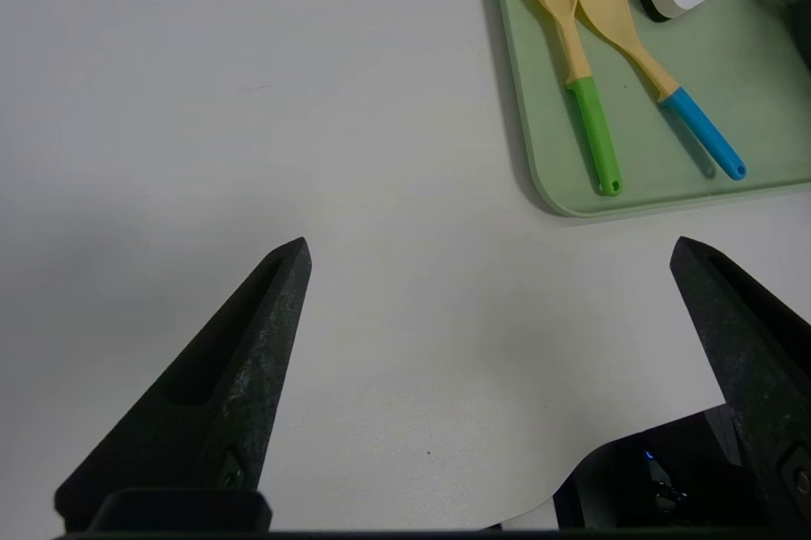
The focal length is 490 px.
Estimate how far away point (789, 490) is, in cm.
8.0
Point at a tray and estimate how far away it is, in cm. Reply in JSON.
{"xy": [724, 49], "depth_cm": 36.1}
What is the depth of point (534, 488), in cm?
29.0
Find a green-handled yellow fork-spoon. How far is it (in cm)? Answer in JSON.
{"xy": [581, 83], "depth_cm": 30.4}
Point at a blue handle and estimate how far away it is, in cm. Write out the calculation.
Location: (678, 102)
Edge pixels: (671, 95), (745, 174)
Size in pixels = sqrt((745 - 671)^2 + (174 - 95)^2) = 108 px
Physical size ≈ 7.7 cm
Distance from the camera = focal length * physical size / size in pixels = 490 * 7.7 / 108 = 34.9 cm
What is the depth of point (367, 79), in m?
0.279
